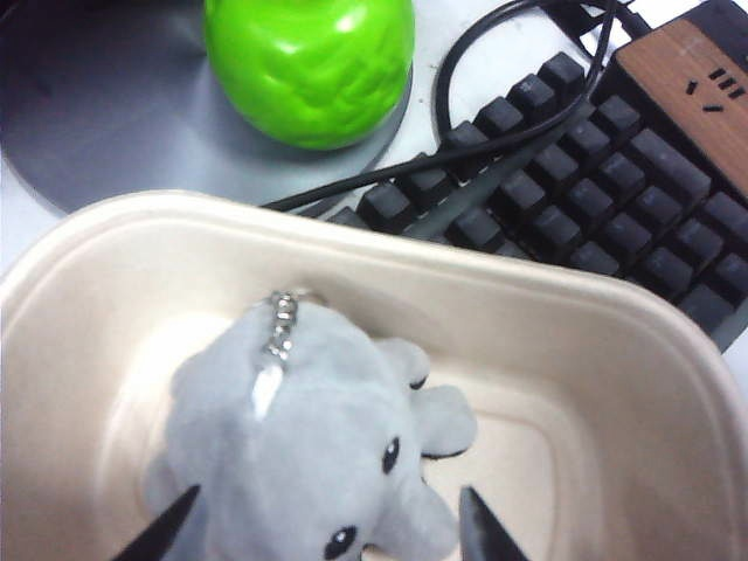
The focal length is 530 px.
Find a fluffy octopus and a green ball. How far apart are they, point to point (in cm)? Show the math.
Fluffy octopus: at (304, 433), depth: about 10.6 cm
Green ball: at (310, 64), depth: about 18.1 cm
Offset across the image: about 10.5 cm
Depth offset = 18.1 - 10.6 = 7.5 cm
Straight-line distance = sqrt(offset across the image^2 + depth offset^2) = sqrt(10.5^2 + 7.5^2) = 12.9 cm
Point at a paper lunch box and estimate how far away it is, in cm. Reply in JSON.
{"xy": [466, 256], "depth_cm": 13.8}
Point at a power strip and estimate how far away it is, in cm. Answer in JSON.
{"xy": [690, 82], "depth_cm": 23.9}
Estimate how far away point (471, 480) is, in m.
0.161
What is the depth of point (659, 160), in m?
0.213
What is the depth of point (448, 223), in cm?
20.1
